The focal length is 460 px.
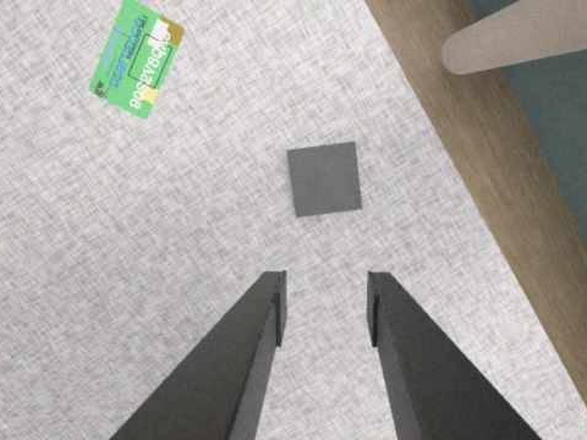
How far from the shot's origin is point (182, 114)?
0.410 m

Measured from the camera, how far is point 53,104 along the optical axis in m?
0.412

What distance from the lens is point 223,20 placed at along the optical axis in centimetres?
38.9

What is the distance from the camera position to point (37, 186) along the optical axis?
1.414 ft

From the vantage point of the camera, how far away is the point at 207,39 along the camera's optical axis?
1.291 ft

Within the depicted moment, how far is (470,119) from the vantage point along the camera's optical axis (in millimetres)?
1014

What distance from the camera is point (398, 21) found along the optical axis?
3.187 ft

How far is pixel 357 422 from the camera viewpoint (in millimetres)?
480

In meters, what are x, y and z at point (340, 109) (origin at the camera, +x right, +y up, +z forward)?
(0.042, 0.098, 0.403)

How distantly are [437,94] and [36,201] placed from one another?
84.0 centimetres

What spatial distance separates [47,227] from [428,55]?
843mm

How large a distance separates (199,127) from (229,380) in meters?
0.349

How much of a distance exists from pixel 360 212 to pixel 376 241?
0.033m

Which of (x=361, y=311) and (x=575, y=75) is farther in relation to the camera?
(x=575, y=75)

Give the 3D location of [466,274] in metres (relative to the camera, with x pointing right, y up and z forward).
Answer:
(0.170, -0.053, 0.435)
